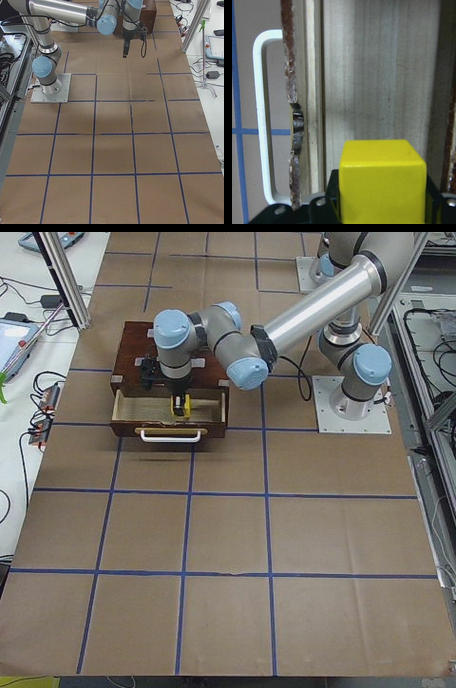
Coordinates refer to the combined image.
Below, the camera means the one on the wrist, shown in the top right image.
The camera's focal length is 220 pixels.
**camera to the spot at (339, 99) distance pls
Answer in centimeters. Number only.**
19.9

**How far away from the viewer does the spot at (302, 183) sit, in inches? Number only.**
6.8

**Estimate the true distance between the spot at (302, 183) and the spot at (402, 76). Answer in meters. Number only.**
0.123

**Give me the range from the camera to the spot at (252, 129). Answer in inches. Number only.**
14.1

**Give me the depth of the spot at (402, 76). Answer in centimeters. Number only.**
19.2

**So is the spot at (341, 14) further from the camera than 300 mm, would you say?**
no

